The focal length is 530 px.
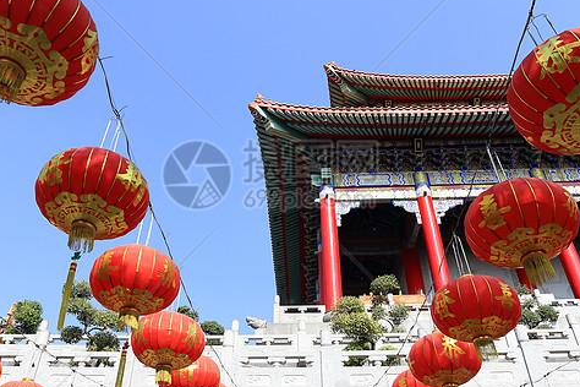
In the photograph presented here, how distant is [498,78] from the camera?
15.0 meters

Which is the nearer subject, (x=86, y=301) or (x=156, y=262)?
(x=156, y=262)

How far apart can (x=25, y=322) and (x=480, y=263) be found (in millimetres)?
12062

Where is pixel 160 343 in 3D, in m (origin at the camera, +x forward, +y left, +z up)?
(4.70, 1.15, -1.33)

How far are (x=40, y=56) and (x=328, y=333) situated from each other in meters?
6.49

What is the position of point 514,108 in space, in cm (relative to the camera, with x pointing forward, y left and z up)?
(320, -134, 51)

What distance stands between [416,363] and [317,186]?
9293mm

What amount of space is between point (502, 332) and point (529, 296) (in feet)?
23.3

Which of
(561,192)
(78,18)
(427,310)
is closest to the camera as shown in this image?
(78,18)

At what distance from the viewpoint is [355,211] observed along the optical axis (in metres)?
16.2

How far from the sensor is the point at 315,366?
7435 millimetres

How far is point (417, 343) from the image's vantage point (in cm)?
499

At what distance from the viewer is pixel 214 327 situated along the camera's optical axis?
32.7 ft

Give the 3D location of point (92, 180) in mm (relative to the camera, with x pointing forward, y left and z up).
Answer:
(3502, 1332, 89)

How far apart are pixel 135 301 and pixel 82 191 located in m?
1.13

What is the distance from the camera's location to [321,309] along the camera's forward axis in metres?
10.6

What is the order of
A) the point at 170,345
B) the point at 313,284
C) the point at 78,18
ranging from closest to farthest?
the point at 78,18 → the point at 170,345 → the point at 313,284

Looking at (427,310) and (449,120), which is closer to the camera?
(427,310)

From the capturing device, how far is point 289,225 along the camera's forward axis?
16227 mm

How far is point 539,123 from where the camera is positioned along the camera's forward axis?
123 inches

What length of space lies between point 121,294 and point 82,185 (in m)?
1.08

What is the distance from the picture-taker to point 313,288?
768 inches

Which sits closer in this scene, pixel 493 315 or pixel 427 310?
pixel 493 315
